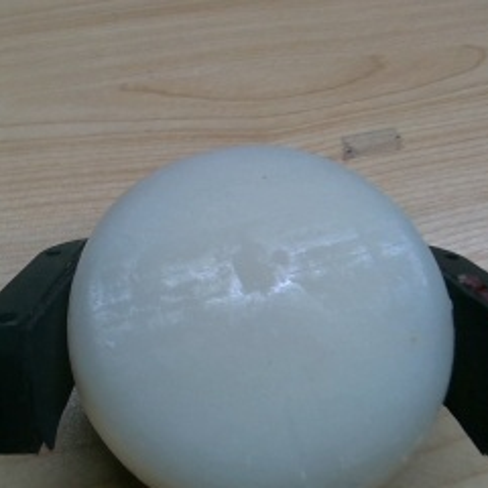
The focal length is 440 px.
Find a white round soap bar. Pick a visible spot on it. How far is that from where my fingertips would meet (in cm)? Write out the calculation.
Where the fingertips would meet: pixel (241, 269), depth ≈ 11.2 cm
White round soap bar: pixel (263, 320), depth ≈ 6.7 cm
Forward = object depth − fingertip depth = 6.7 − 11.2 = -4.5 cm
Right of the fingertips ≈ -0.1 cm
Down from the fingertips ≈ 0.5 cm
Total distance = √(forward² + right² + down²) = √((-4.5)² + (-0.1)² + 0.5²) = 4.5 cm
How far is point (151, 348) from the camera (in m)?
0.067
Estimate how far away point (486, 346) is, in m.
0.071
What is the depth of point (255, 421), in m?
0.063
